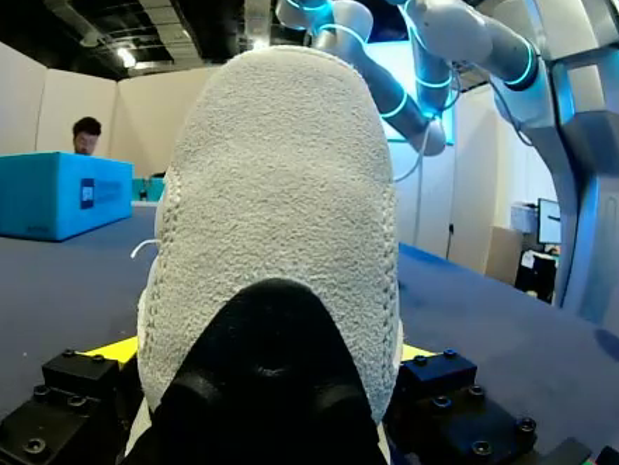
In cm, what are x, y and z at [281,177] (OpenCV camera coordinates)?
(-0.6, -1.2, 6.5)

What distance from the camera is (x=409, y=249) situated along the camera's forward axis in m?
0.560

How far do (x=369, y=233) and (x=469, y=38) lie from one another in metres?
0.536

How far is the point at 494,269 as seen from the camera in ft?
8.733

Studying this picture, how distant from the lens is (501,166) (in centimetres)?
262.4

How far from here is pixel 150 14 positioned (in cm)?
311.3

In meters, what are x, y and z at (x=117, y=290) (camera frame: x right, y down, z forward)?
(-0.170, 0.054, 0.222)

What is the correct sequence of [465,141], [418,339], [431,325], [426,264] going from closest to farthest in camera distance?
[418,339]
[431,325]
[426,264]
[465,141]

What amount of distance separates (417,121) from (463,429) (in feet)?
2.108

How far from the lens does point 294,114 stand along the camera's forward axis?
0.228 feet

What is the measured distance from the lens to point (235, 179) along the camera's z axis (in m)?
0.064

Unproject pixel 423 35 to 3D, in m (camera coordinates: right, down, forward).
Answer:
(0.211, -0.330, 0.404)

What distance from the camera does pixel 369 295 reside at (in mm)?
65

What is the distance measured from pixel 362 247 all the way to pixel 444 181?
2647mm

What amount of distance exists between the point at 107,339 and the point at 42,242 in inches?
12.79

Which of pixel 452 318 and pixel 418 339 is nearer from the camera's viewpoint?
pixel 418 339

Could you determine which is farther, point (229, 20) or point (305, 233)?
point (229, 20)

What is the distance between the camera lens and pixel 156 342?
5.7 cm

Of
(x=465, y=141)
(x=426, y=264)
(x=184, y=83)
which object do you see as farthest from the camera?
(x=465, y=141)

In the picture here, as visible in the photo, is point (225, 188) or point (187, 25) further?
point (187, 25)

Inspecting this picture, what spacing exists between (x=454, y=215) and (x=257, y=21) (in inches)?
153.47

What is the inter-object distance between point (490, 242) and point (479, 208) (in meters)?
0.409

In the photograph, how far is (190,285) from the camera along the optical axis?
0.195ft
